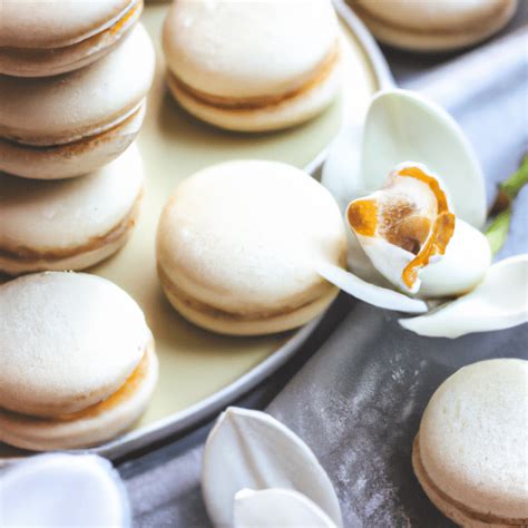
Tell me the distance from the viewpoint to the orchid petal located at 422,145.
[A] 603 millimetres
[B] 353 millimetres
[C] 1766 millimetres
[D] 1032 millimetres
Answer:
[B] 353 millimetres
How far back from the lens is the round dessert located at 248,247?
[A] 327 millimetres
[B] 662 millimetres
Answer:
[A] 327 millimetres
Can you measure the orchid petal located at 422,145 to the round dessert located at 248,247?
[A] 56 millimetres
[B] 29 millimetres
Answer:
[A] 56 millimetres
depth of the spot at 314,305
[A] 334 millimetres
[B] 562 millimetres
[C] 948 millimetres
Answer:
[A] 334 millimetres
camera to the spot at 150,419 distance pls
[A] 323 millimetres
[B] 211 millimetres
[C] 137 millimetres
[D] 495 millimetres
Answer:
[A] 323 millimetres
